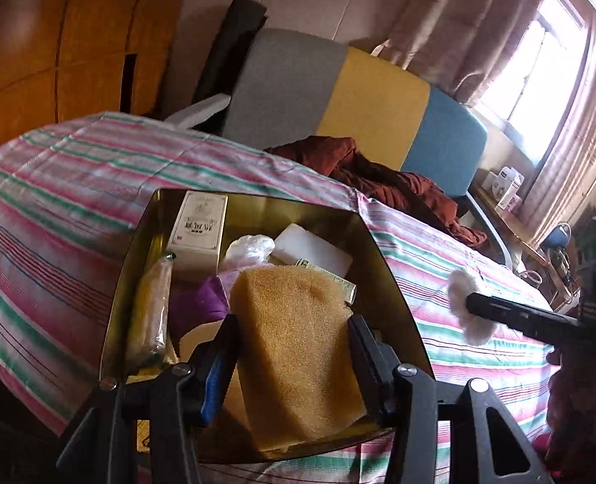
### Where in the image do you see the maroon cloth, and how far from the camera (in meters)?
column 383, row 169, 0.66 metres

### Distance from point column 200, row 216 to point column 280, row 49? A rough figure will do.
around 0.93 metres

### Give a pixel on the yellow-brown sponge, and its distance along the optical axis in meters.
column 289, row 285, 0.11 metres

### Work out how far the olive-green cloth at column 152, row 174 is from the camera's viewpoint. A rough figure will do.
no olive-green cloth in view

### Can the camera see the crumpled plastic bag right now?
yes

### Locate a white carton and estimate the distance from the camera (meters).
column 200, row 231, 0.24 metres

